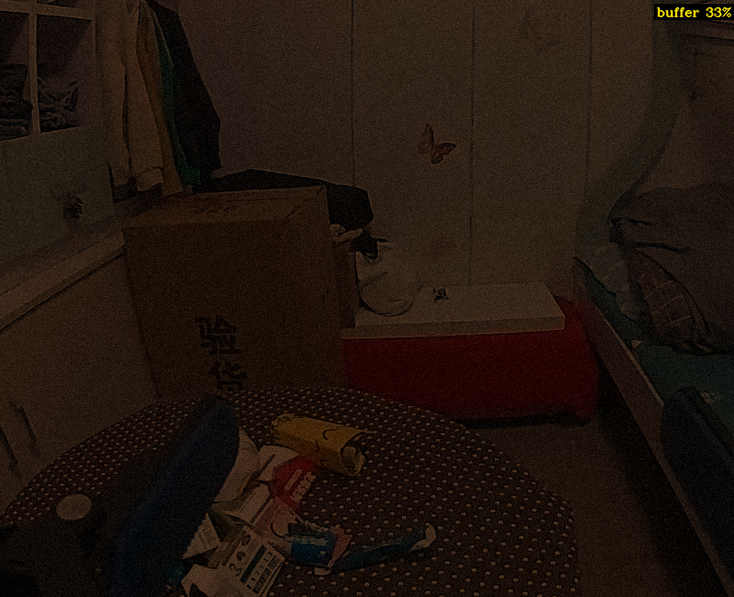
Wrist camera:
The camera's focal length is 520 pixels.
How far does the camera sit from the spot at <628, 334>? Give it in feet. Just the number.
4.3
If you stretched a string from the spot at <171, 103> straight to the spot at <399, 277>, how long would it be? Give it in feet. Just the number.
2.9
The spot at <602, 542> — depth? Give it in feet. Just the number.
3.8
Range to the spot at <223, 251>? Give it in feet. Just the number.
3.7
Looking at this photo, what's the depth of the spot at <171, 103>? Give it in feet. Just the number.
4.3
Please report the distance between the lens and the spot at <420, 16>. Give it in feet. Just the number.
5.0
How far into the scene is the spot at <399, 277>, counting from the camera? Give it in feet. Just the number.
5.4
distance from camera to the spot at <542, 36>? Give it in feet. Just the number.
4.9
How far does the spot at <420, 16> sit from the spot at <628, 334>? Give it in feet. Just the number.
3.9
